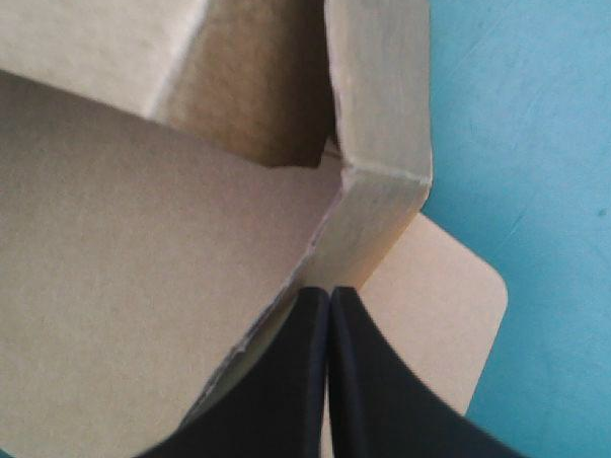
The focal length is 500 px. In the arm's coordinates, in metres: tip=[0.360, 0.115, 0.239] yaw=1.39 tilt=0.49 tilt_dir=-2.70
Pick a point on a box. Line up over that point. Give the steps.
Box: pixel (122, 277)
Spot straight below the gripper: (409, 261)
Error right in the image ≈ -0.185 m
Error up in the image ≈ -0.019 m
Image right, in the arm's axes = (cos(yaw), sin(yaw)) = (cos(1.39), sin(1.39)) = (0.180, 0.984)
Image up, in the arm's axes = (-sin(yaw), cos(yaw)) = (-0.984, 0.180)
Move = error right · image right + error up · image up = -0.185 · (0.180, 0.984) + (-0.019) · (-0.984, 0.180) = (-0.015, -0.185) m
New position = tip + move = (0.360, 0.115) + (-0.015, -0.185) = (0.345, -0.070) m
Length of the move = √((-0.015)² + (-0.185)²) = 0.186 m
Already lined up (within 0.02 m)? 0.186 ≥ 0.02, so no
